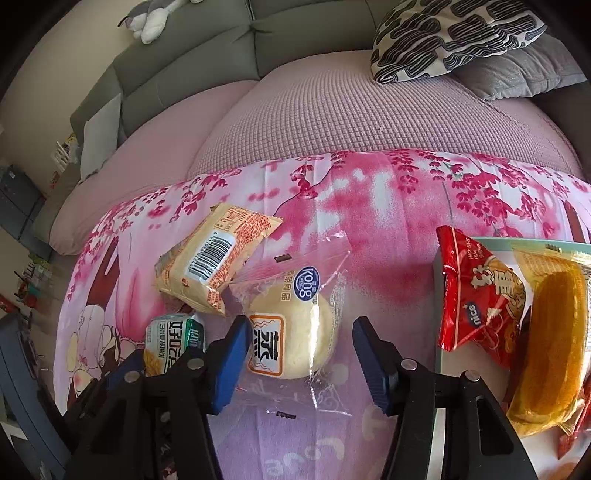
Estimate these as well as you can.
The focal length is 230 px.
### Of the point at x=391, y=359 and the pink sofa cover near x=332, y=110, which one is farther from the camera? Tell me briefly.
The pink sofa cover near x=332, y=110, it's more distant.

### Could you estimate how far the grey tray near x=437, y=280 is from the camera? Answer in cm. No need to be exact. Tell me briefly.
Roughly 12cm from the viewpoint.

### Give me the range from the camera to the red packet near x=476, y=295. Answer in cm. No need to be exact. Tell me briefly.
8cm.

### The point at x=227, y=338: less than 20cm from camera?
Yes

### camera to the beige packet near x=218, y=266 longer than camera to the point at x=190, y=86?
No

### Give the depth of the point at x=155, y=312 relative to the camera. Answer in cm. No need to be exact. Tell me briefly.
Looks like 19cm.

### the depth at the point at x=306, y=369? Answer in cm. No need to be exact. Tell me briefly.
Somewhere near 10cm.

